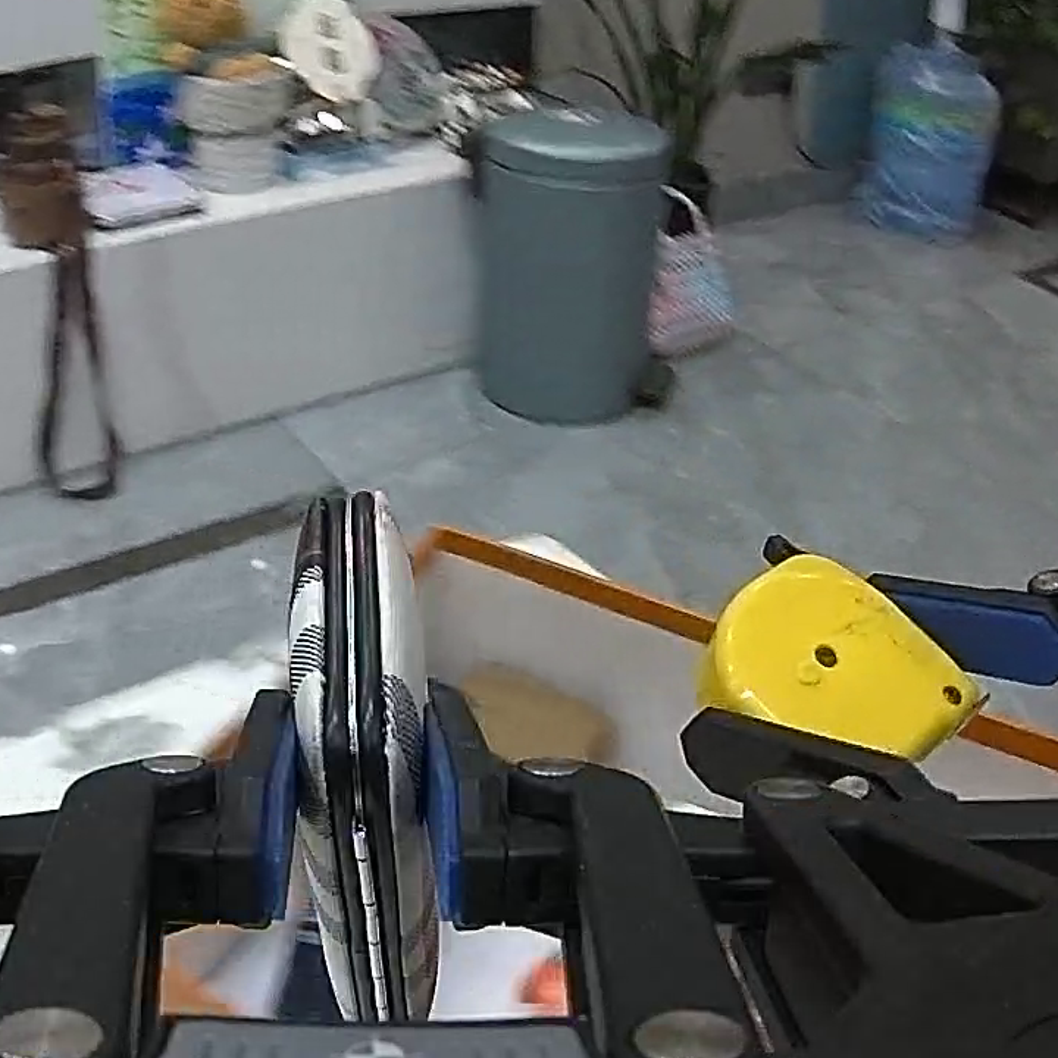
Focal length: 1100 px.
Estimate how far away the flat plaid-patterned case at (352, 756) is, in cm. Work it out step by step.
Real size ≈ 1.3 cm
Edge pixels: (298, 760), (421, 753)
Size in pixels = sqrt((421 - 298)^2 + (760 - 753)^2) = 123 px
Distance from the camera = focal length * real size / size in pixels = 1100 * 1.3 / 123 = 11.6 cm
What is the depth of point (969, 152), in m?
2.013
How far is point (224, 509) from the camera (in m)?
1.342
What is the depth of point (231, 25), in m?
1.381
